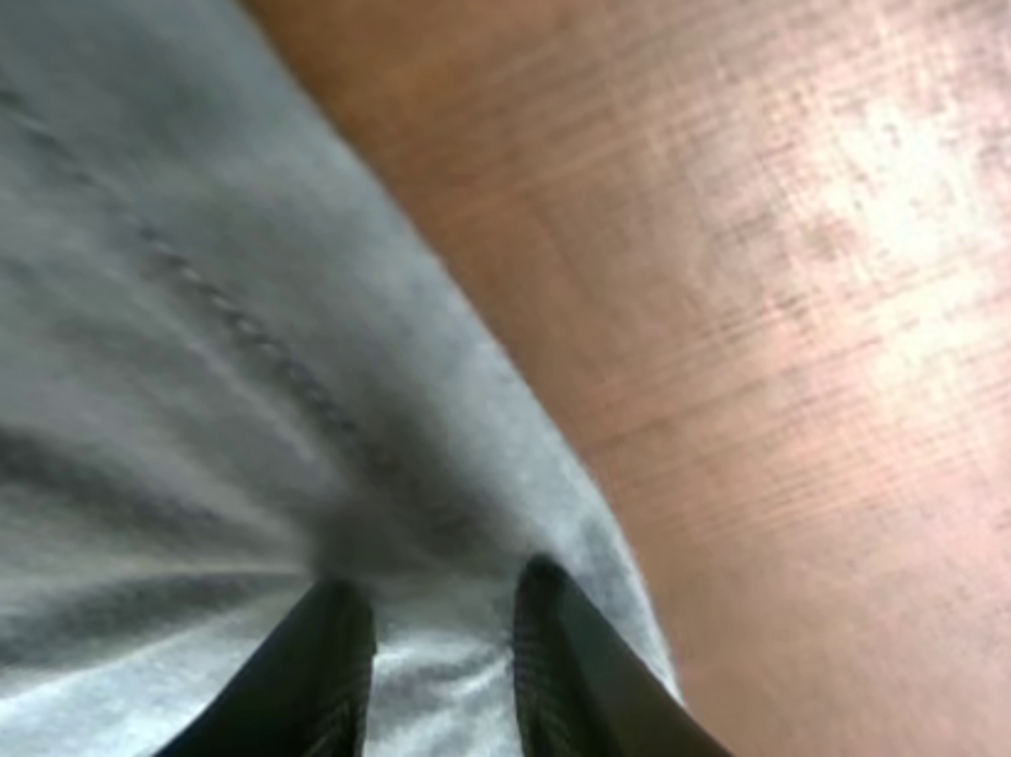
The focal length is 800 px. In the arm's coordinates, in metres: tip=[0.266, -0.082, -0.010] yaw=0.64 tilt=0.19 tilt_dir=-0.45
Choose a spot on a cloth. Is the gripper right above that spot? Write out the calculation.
Cloth: at (89, 379)
Where the gripper would land: (438, 594)
Gap right in the picture ≈ -0.034 m
Gap up in the picture ≈ 0.033 m
Picture right, in the arm's axes = (cos(yaw), sin(yaw)) = (cos(0.64), sin(0.64)) = (0.802, 0.597)
Picture up, in the arm's axes = (-sin(yaw), cos(yaw)) = (-0.597, 0.802)
Move = gap right * picture right + gap up * picture up = -0.034 * (0.802, 0.597) + 0.033 * (-0.597, 0.802) = (-0.047, 0.006) m
Goal = tip + move = (0.266, -0.082) + (-0.047, 0.006) = (0.219, -0.076) m
Distance to move = sqrt((-0.047)^2 + 0.006^2) = 0.047 m
Lined up (within 0.02 m)? 0.047 >= 0.02, so no
